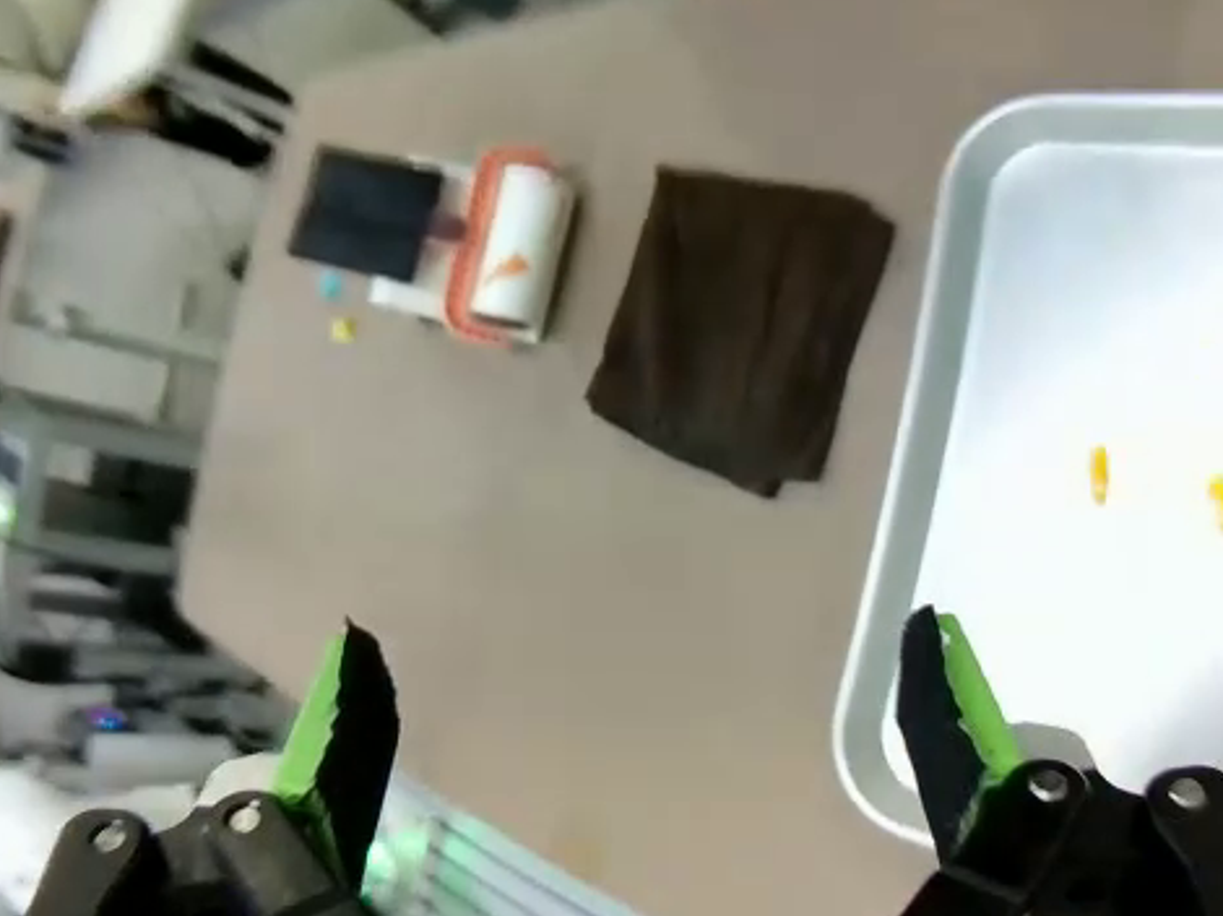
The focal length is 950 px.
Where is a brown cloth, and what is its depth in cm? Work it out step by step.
Position in the image: (753, 277)
Endpoints: (694, 465), (784, 185)
Size in pixels = √((784 − 694)² + (465 − 185)²) = 294 px
Actual size ≈ 16.6 cm
Distance = focal length × actual size ÷ size in pixels = 950 × 16.6 ÷ 294 = 53.6 cm
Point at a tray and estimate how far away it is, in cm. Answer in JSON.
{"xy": [1182, 284], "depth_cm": 37.7}
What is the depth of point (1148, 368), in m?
0.382
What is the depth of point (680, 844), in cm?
48.3
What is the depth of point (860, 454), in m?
0.472
